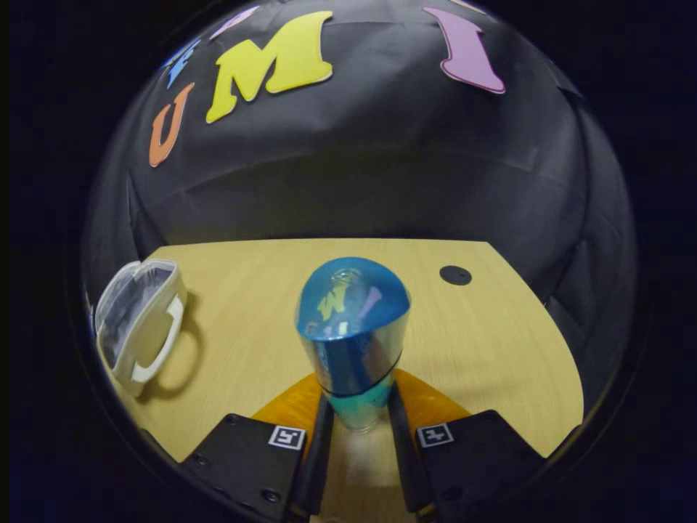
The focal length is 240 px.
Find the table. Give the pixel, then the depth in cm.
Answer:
[474, 349], 22.4 cm

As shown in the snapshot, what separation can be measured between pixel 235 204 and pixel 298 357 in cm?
52.3

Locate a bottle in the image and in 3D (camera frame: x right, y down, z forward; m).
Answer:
[352, 334], at (0.001, 0.023, 0.064)

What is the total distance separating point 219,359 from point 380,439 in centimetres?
20.5

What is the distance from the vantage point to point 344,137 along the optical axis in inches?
18.33

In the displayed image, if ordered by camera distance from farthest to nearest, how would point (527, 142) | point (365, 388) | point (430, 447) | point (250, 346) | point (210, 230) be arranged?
point (210, 230), point (527, 142), point (250, 346), point (365, 388), point (430, 447)

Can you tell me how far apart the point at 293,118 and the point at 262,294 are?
0.442m

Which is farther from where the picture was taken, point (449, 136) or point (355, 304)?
point (449, 136)

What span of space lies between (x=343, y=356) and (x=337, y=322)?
0.013 metres

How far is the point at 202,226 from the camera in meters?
0.625

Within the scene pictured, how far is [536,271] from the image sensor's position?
591 mm

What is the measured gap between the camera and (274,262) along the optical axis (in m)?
0.439

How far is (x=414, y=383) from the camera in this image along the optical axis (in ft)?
0.365

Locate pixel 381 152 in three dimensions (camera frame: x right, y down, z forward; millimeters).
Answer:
(71, -278, 479)

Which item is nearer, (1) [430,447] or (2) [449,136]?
(1) [430,447]

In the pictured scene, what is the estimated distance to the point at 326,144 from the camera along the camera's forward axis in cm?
47.9

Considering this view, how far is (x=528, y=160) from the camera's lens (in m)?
0.425

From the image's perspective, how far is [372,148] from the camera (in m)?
0.476

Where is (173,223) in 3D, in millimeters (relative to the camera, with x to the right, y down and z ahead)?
(-577, -160, 623)
